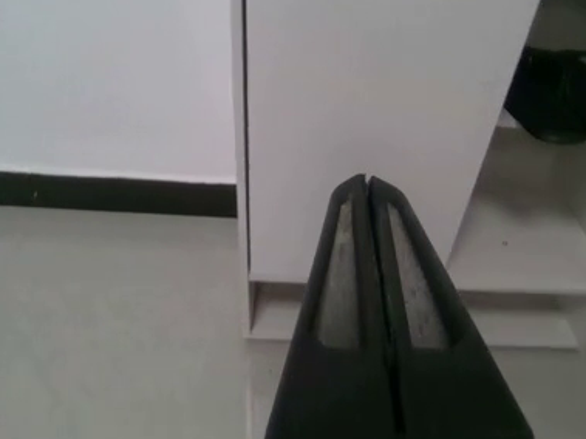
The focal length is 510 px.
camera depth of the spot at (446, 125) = 46.3 cm
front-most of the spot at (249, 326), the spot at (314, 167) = the spot at (314, 167)
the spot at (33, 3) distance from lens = 66.3 cm
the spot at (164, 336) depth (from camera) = 71.3 cm
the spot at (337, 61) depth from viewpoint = 41.8 cm
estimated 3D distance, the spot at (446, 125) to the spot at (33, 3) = 54.9 cm
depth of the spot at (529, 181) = 77.9 cm
